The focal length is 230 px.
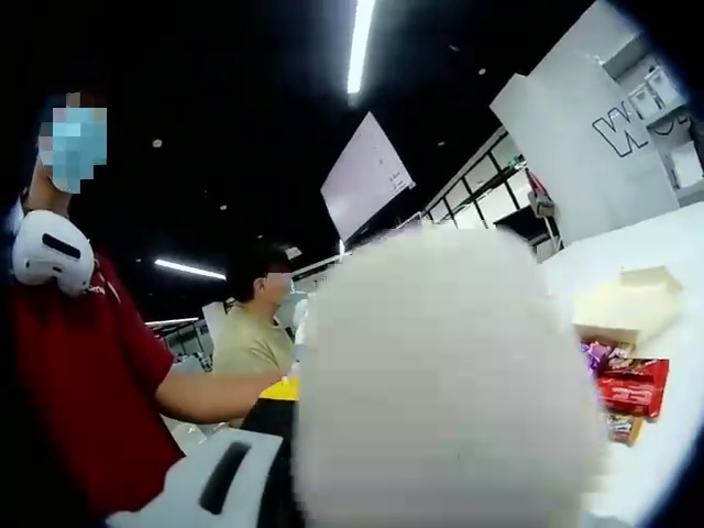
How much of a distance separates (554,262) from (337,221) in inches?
40.79

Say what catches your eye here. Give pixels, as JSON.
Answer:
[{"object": "red packet", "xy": [633, 387]}, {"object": "olive shirt", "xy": [255, 336]}, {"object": "container", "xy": [633, 308]}]

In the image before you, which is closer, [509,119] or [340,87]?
[340,87]

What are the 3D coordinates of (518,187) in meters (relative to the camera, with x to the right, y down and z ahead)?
(2.435, -1.414, 2.931)

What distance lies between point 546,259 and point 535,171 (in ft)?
3.40

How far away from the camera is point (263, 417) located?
0.214 ft

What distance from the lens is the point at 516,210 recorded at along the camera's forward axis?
123.18 inches

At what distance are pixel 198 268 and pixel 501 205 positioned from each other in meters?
5.93

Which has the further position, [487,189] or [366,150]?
[487,189]

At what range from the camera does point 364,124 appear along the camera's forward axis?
0.74 m

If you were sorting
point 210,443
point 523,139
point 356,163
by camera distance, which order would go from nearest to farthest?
point 210,443
point 356,163
point 523,139

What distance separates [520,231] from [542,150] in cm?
140.7

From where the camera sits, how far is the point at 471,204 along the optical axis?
163.04 inches

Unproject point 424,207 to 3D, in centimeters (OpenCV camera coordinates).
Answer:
(146.1, -173.1, 555.2)

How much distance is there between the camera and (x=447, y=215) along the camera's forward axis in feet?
16.36

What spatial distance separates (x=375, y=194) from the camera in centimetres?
84.7

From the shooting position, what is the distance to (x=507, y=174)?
3028 millimetres

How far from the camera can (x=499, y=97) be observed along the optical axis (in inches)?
73.28
